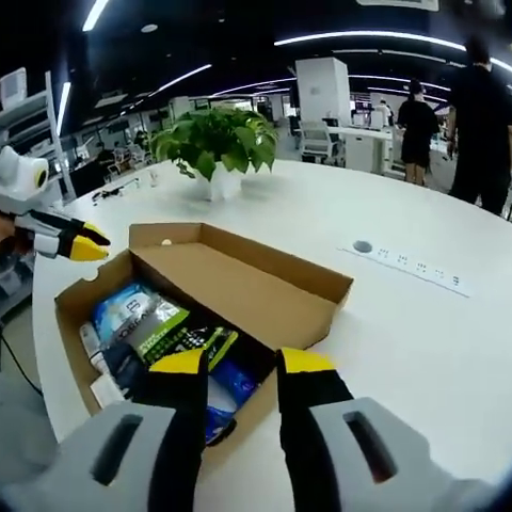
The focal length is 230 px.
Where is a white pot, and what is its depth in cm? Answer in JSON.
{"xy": [224, 186], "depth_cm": 66.3}
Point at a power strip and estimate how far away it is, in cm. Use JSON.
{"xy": [390, 258], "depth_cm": 35.7}
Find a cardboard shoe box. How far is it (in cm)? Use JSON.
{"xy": [278, 298], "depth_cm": 26.8}
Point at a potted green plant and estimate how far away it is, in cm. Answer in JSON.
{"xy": [212, 144], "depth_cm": 54.6}
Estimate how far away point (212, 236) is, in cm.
41.7
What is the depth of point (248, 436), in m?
0.168
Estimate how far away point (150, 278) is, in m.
0.304
